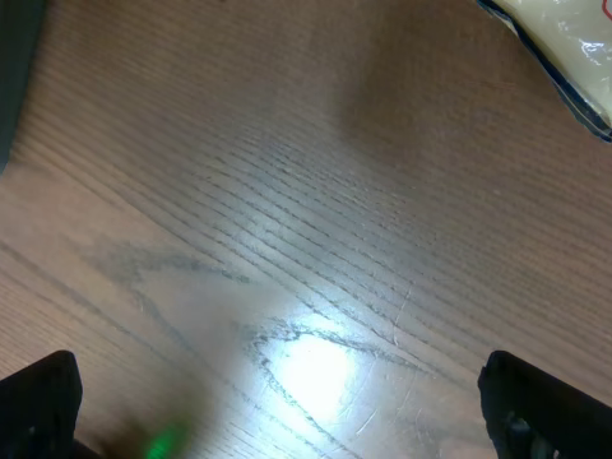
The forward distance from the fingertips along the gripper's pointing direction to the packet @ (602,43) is 74 mm.
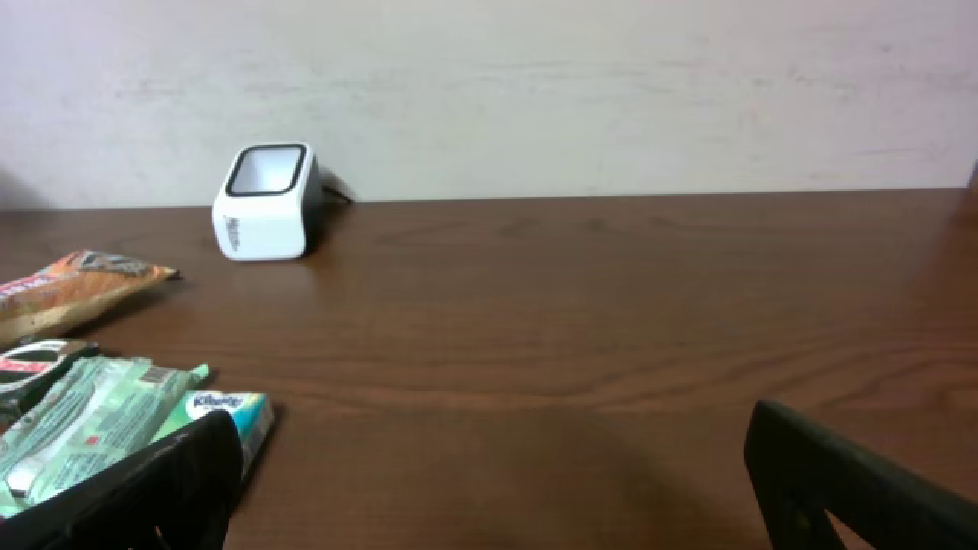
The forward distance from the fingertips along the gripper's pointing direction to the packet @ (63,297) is 260 mm.
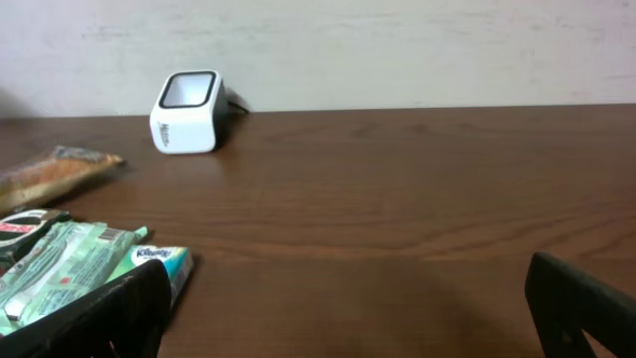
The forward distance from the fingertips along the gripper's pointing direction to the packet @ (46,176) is 263 mm.
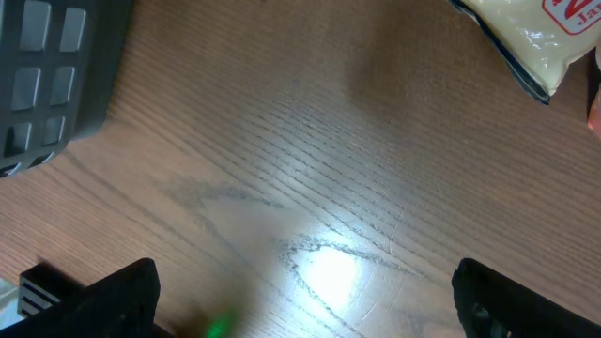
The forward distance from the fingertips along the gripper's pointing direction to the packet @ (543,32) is 74 mm.
